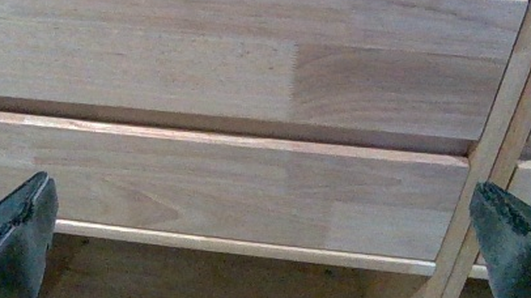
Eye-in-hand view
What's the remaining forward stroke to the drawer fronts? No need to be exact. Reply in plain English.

The approach-axis offset between the TCP and the drawer fronts is 31 cm.

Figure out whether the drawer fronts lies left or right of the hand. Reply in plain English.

Relative to the end effector, the drawer fronts falls on the left.

